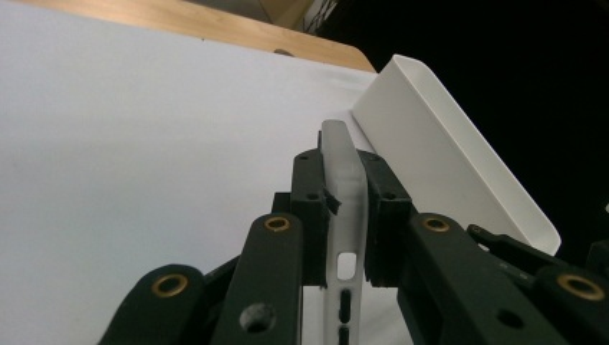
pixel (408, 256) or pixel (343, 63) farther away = pixel (343, 63)
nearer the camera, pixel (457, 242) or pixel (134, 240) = pixel (457, 242)
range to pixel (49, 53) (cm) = 23.4
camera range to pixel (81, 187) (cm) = 19.5
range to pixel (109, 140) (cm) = 22.4
